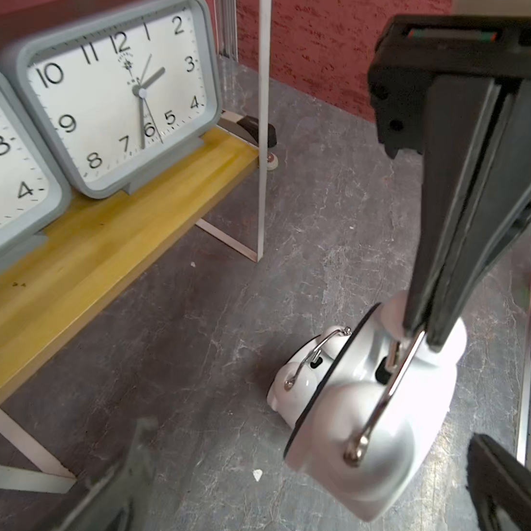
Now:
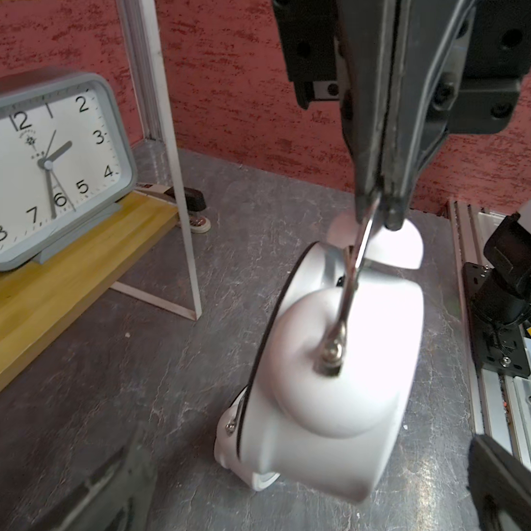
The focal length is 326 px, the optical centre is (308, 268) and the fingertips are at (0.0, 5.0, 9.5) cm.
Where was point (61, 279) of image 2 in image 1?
[147, 214]
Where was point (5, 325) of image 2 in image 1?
[99, 253]
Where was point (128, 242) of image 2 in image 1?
[209, 184]
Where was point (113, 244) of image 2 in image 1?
[195, 184]
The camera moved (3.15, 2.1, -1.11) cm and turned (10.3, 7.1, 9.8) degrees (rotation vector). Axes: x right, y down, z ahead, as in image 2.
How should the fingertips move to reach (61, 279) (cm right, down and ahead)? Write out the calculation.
Match in image 1: (147, 214)
Lens distortion: small
Without the rotation = (147, 214) rotated by (-10.3, -7.1, -9.8) degrees = (92, 305)
Shift in x = 92 - 61 = 31 px
Pixels from centre = 92 - 308 = -216 px
Depth = (focal length · move right - pixels from centre · move ahead) / shift = (326 · 3.15 - (-216) · (-1.11)) / 31 = (1026.9 - 239.76) / 31 = 787.14 / 31 = 25.4 cm
Right of the camera ≈ -19.3 cm
Down from the camera ≈ 0.7 cm
Offset = (right, down, depth) - fingertips = (-19.3, 0.7, 25.4) - (0.0, 5.0, 9.5) = (-19.3, -4.3, 15.9) cm
If I closed now, would that point be between the fingertips? no
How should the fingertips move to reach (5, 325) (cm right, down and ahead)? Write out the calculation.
Match in image 1: (99, 253)
Lens distortion: small
Without the rotation = (99, 253) rotated by (-10.3, -7.1, -9.8) degrees = (38, 357)
Shift in x = 38 - 5 = 33 px
Pixels from centre = 38 - 308 = -270 px
Depth = (focal length · move right - pixels from centre · move ahead) / shift = (326 · 3.15 - (-270) · (-1.11)) / 33 = (1026.9 - 299.7) / 33 = 727.2 / 33 = 22.0 cm
Right of the camera ≈ -20.5 cm
Down from the camera ≈ 3.6 cm
Offset = (right, down, depth) - fingertips = (-20.5, 3.6, 22.0) - (0.0, 5.0, 9.5) = (-20.5, -1.4, 12.5) cm
If I closed now, would that point be between the fingertips? no
